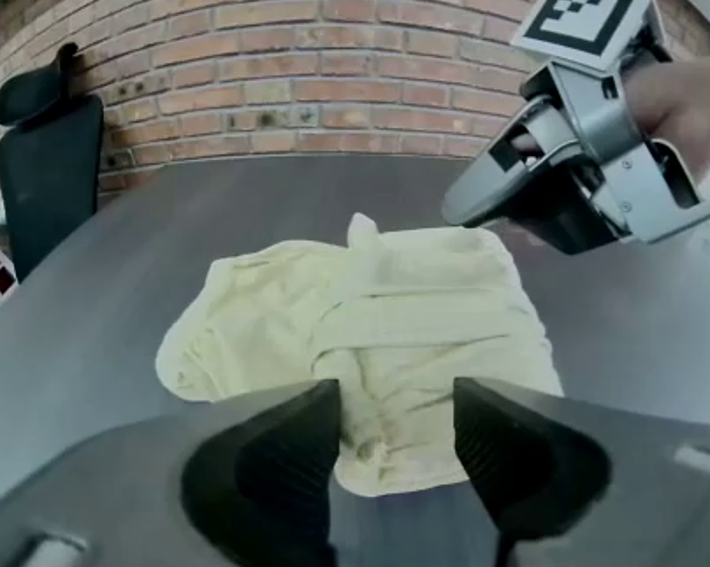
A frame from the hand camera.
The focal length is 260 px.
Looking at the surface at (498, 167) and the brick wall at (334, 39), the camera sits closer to the surface at (498, 167).
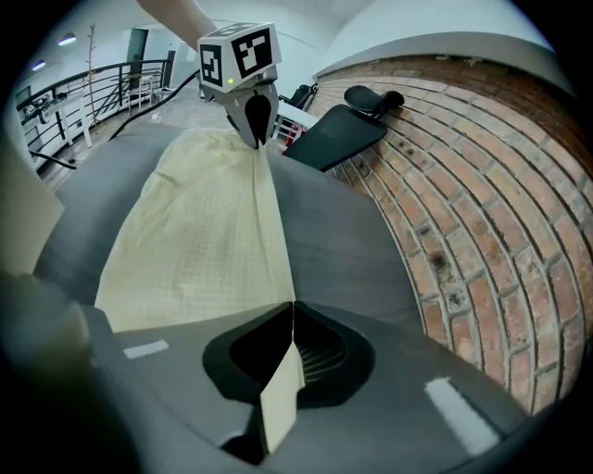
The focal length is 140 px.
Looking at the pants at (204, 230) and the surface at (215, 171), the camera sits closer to the pants at (204, 230).
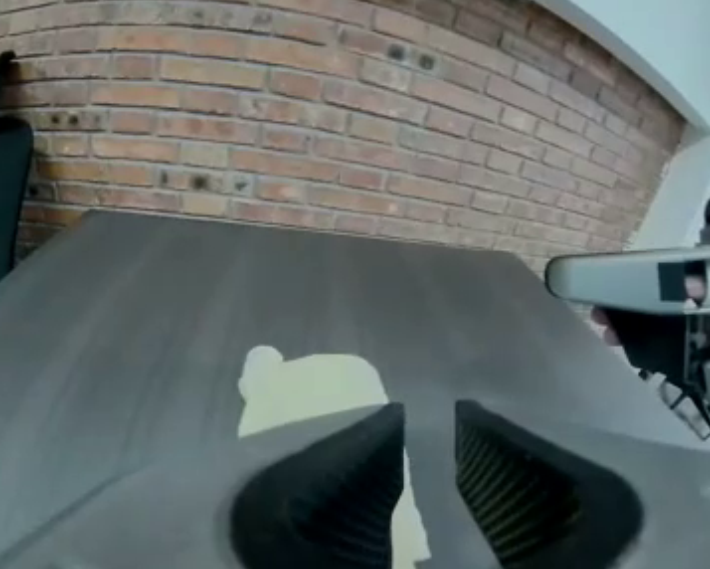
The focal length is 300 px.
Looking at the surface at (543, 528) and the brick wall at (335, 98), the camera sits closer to the surface at (543, 528).
